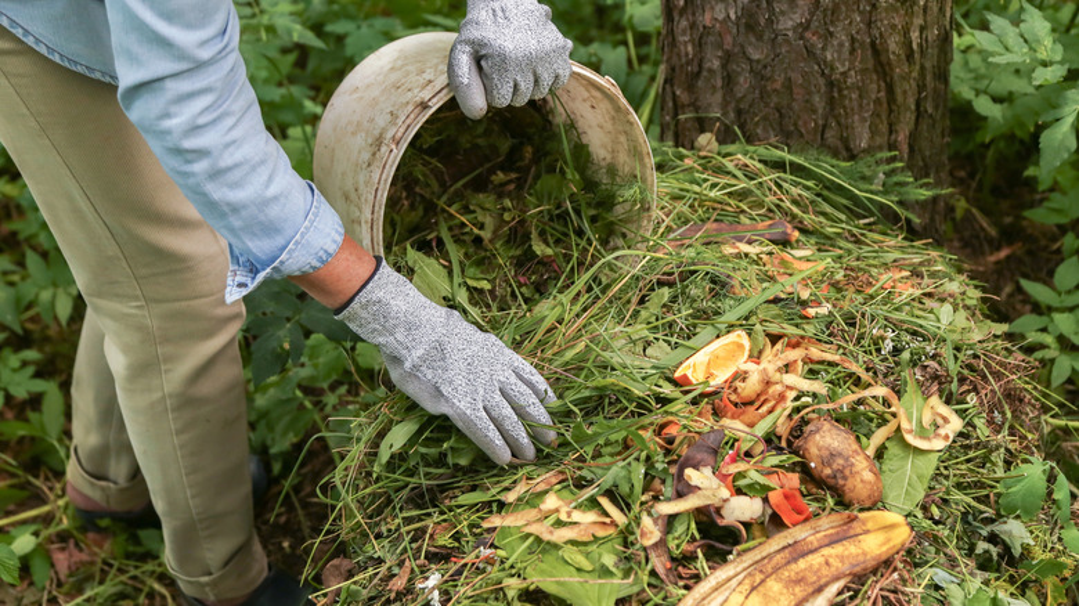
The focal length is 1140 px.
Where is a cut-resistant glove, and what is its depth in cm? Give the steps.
Pixel: (453, 365)
Edges: (361, 291), (549, 443)
Span in pixels = sqrt((549 - 361)**2 + (443 - 291)**2) = 242 px
Real span ~ 20.3 cm
Distance = focal length * real span / span in pixels = 1140 * 20.3 / 242 = 95.6 cm
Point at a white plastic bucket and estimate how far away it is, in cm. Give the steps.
Pixel: (417, 96)
Edges: (320, 132), (641, 126)
Span in pixels = sqrt((641 - 320)**2 + (132 - 126)**2) = 321 px
Real span ~ 30.0 cm
Distance = focal length * real span / span in pixels = 1140 * 30.0 / 321 = 106.5 cm
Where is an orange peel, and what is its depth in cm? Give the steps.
Pixel: (715, 361)
Edges: (678, 383), (749, 339)
Span in pixels = sqrt((749 - 678)**2 + (383 - 339)**2) = 84 px
Real span ~ 7.6 cm
Distance = focal length * real span / span in pixels = 1140 * 7.6 / 84 = 103.1 cm
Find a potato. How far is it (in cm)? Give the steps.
Pixel: (840, 462)
Edges: (807, 428), (877, 502)
Span in pixels = sqrt((877 - 807)**2 + (502 - 428)**2) = 102 px
Real span ~ 8.4 cm
Distance = focal length * real span / span in pixels = 1140 * 8.4 / 102 = 93.9 cm
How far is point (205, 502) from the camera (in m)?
1.153
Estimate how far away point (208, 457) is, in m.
1.137
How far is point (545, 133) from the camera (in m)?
1.215
